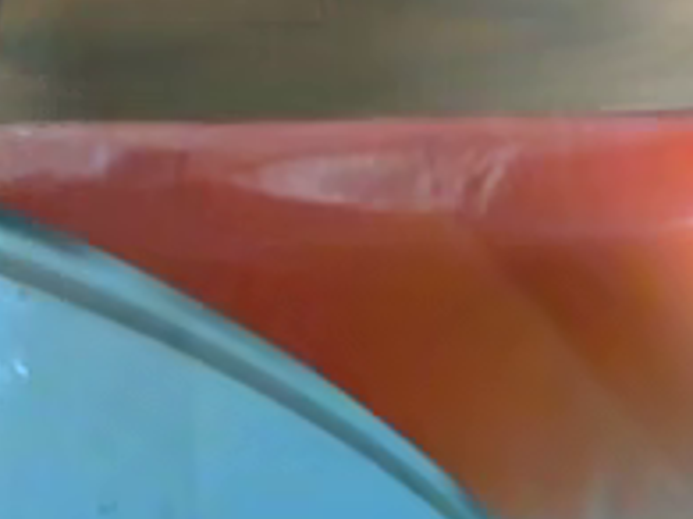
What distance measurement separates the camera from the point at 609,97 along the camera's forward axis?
0.684ft

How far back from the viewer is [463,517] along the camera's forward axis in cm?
6.1

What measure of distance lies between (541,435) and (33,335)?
2.7cm

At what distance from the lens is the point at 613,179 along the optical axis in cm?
6.0

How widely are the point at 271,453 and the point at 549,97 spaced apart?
0.516 ft

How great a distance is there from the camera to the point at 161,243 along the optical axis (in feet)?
0.199

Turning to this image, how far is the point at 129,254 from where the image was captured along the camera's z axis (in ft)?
0.199

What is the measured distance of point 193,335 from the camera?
0.061 m

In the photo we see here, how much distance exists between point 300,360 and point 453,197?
0.46 inches

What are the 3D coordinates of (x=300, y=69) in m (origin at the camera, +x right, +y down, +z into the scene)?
(-0.008, -0.034, 0.204)

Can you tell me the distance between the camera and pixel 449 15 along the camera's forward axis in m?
0.207

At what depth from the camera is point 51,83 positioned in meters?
0.200

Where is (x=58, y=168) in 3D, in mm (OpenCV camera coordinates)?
(-15, -5, 62)

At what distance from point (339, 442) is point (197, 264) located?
1.2cm

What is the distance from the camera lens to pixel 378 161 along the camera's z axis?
6.1cm

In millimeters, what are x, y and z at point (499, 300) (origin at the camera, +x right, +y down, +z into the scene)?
(8, 2, 60)
